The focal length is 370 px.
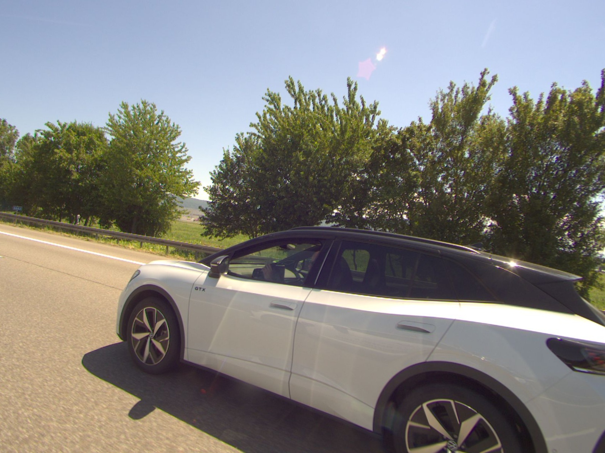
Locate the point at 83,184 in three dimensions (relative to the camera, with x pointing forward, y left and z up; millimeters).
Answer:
(28661, 17311, 3249)

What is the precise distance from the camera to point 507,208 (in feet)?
48.7

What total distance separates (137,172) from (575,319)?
88.4 ft

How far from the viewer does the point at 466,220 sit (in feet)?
56.7

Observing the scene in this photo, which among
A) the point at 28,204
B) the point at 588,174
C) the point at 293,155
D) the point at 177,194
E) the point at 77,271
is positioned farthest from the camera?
the point at 28,204

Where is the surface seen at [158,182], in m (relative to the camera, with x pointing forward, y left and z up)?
(26.64, 10.51, 3.11)

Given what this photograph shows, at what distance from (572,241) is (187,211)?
23.1m

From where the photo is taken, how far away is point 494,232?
1592 cm

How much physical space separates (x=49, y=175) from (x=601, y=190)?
36.3m

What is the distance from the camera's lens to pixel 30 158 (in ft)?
107

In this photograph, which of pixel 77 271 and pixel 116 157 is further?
pixel 116 157

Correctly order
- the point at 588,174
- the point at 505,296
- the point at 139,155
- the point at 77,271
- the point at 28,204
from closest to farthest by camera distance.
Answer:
1. the point at 505,296
2. the point at 77,271
3. the point at 588,174
4. the point at 139,155
5. the point at 28,204

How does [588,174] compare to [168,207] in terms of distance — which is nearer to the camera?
[588,174]

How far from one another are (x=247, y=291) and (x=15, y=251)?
479 inches

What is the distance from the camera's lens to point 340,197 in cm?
1802

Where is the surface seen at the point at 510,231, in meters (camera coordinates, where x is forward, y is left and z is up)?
(15.24, -8.19, -0.19)

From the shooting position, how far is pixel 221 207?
2208 cm

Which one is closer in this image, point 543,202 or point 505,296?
point 505,296

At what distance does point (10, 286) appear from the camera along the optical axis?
6.47 metres

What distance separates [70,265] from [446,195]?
13.7m

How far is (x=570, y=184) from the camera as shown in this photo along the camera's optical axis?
551 inches

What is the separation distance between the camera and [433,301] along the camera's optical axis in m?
2.50

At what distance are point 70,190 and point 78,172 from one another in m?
3.46
